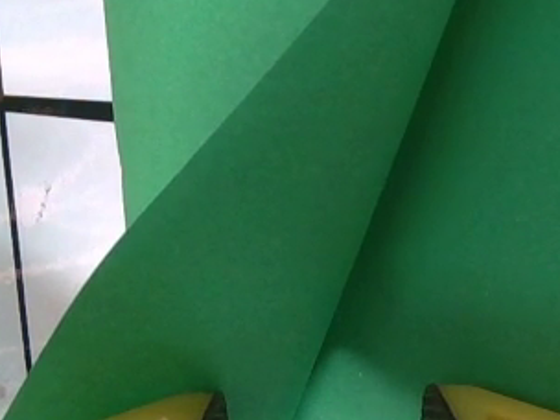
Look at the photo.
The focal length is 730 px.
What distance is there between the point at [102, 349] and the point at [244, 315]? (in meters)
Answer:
0.017 m
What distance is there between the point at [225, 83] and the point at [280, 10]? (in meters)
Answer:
0.017 m
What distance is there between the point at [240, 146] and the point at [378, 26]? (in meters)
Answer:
0.020 m
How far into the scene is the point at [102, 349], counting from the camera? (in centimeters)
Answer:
8.2 cm
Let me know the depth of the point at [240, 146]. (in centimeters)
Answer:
7.9 cm
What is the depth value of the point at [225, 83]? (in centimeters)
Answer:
11.1 cm
